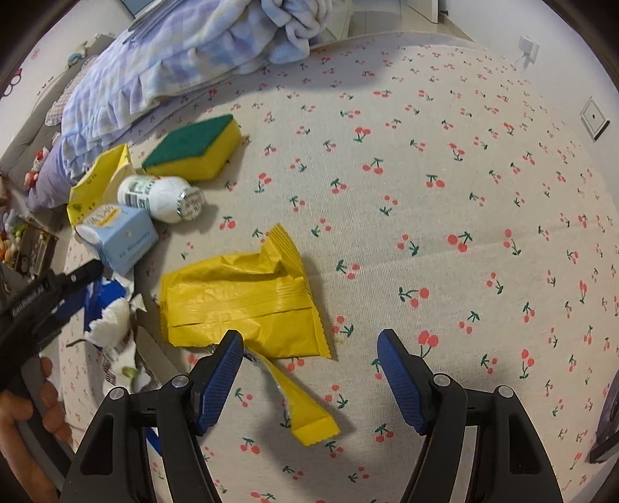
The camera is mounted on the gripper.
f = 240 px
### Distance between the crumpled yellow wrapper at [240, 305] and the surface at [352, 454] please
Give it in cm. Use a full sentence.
The estimated distance from the surface at [352, 454] to the crumpled yellow wrapper at [240, 305] is 11.1 cm.

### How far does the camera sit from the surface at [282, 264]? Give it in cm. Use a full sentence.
The surface at [282, 264] lies at roughly 12.8 cm from the camera.

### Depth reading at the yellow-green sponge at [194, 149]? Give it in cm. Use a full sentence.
The yellow-green sponge at [194, 149] lies at roughly 16.1 cm from the camera.

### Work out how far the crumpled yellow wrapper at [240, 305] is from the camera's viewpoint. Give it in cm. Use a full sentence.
Relative to the camera, the crumpled yellow wrapper at [240, 305] sits at a depth of 13.2 cm.

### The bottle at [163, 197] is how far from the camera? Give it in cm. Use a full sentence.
The distance from the camera to the bottle at [163, 197] comes out to 14.9 cm.

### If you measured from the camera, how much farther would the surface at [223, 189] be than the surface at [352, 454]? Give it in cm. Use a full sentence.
Along the optical axis, the surface at [223, 189] lies beyond the surface at [352, 454] by 6.9 cm.

